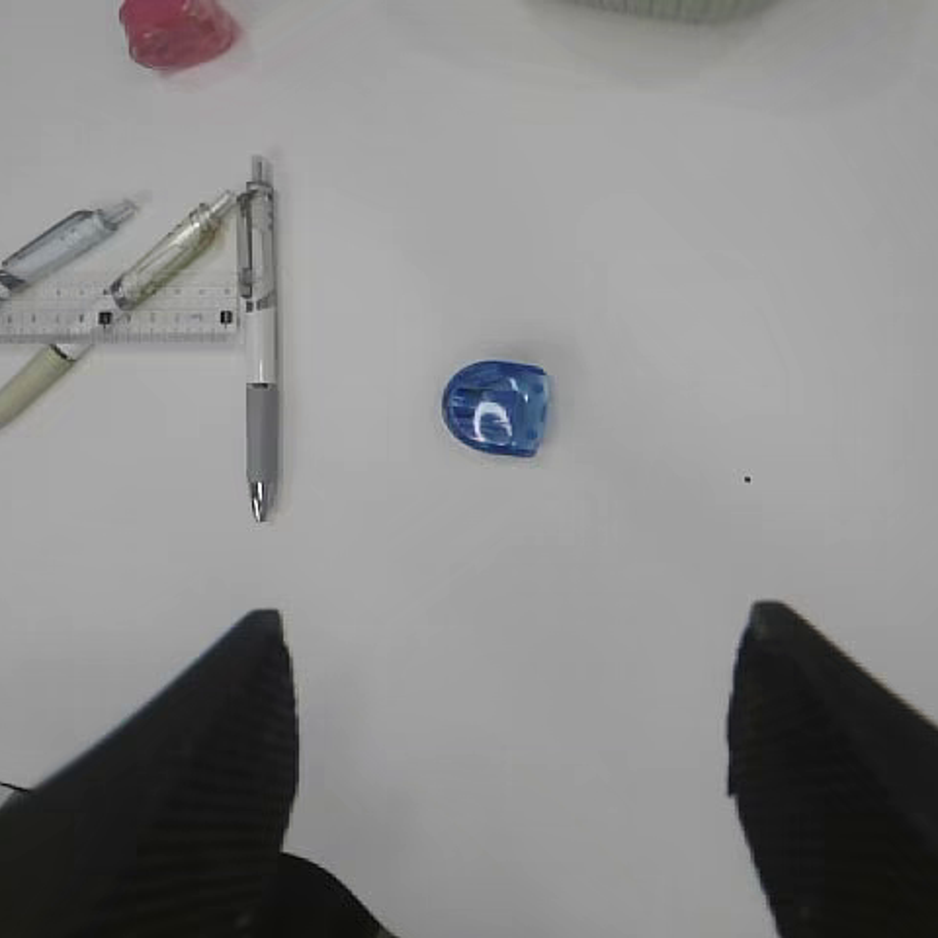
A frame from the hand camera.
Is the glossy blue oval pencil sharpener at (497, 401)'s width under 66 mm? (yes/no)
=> yes
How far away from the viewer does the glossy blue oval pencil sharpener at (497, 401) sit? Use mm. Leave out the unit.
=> 371
